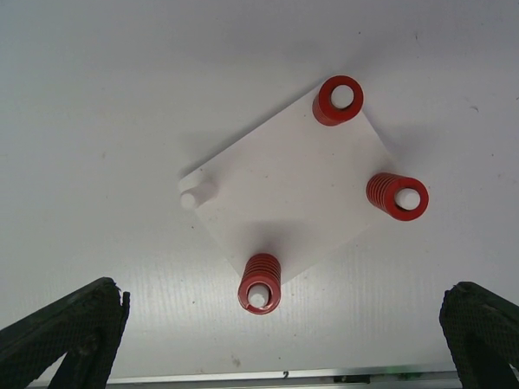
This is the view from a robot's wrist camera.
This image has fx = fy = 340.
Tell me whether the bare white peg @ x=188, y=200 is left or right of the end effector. Left
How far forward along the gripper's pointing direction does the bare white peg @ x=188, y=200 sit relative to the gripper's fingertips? 12.3 centimeters
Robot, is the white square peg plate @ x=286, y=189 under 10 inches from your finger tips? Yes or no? Yes
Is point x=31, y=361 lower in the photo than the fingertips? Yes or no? Yes
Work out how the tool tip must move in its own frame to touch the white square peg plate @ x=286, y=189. 0.6 centimeters right, 5.8 centimeters down, 17.9 centimeters forward
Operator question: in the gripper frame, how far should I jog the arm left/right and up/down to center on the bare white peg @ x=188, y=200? 6.0 centimeters left, 3.7 centimeters down
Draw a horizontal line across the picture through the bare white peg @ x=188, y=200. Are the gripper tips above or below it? Below
